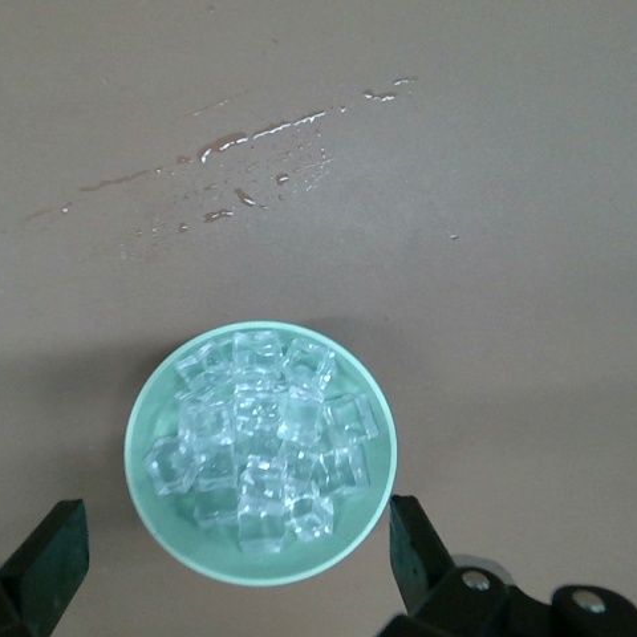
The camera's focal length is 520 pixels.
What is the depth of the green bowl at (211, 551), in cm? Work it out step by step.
True size ≈ 13.4 cm
Edges: (125, 453), (396, 453)
Apparent size = 396 − 125 = 271 px
Depth = focal length × true size ÷ apparent size = 520 × 13.4 ÷ 271 = 25.7 cm
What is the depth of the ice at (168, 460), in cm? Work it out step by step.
True size ≈ 3.2 cm
Edges: (158, 438), (182, 493)
Apparent size = √((182 − 158)² + (493 − 438)²) = 60 px
Depth = focal length × true size ÷ apparent size = 520 × 3.2 ÷ 60 = 27.7 cm
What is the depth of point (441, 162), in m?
0.297
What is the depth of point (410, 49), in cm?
29.1
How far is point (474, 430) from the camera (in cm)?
31.1
